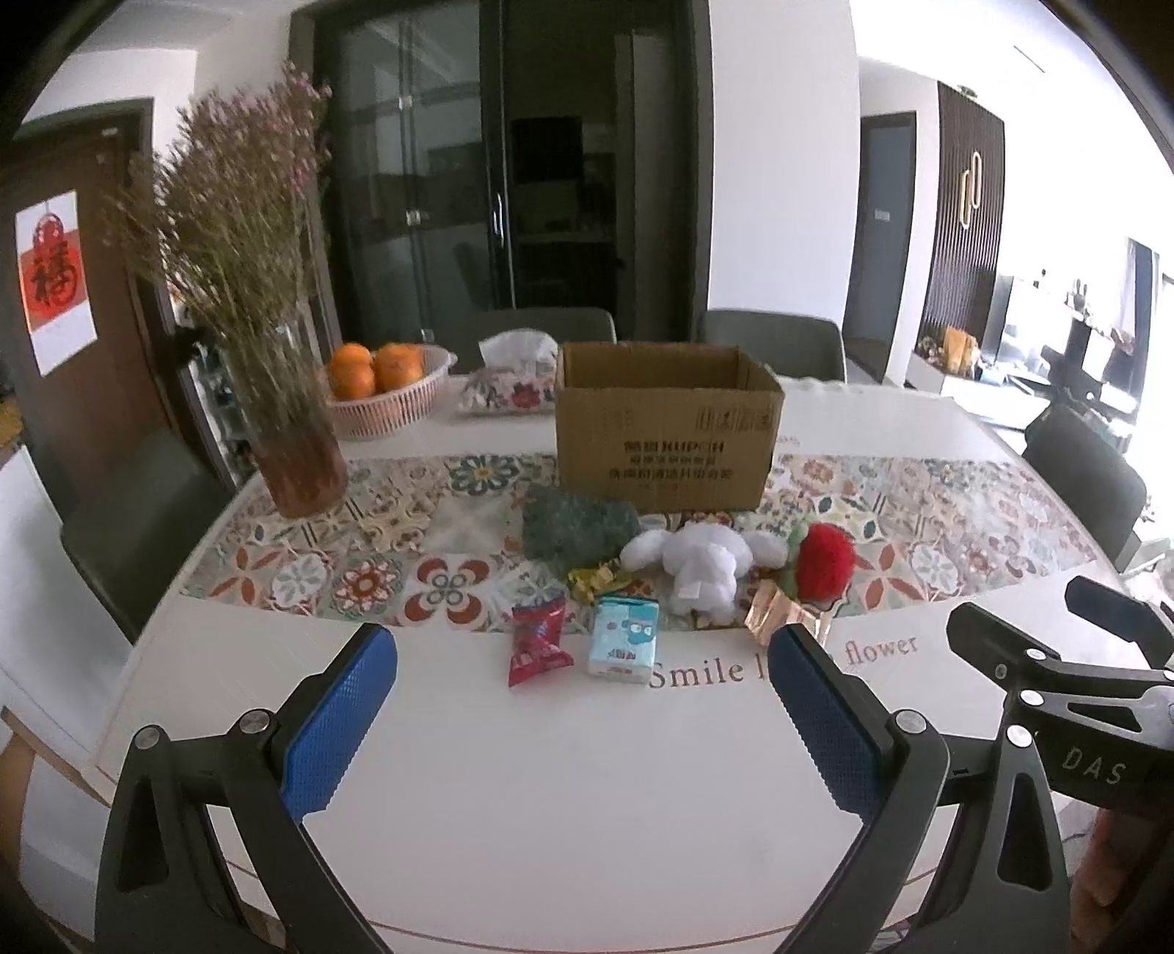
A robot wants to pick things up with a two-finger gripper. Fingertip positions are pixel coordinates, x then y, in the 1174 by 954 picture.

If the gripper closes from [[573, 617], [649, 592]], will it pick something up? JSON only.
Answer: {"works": false, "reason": "slips"}

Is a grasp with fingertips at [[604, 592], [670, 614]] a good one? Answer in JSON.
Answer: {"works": false, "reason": "slips"}

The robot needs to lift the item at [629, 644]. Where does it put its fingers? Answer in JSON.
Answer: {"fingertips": [[582, 638], [666, 647]]}

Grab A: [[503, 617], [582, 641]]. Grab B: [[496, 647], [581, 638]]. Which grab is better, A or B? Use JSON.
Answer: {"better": "B", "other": "slips"}

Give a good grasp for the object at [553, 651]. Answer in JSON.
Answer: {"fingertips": [[503, 644], [574, 641]]}

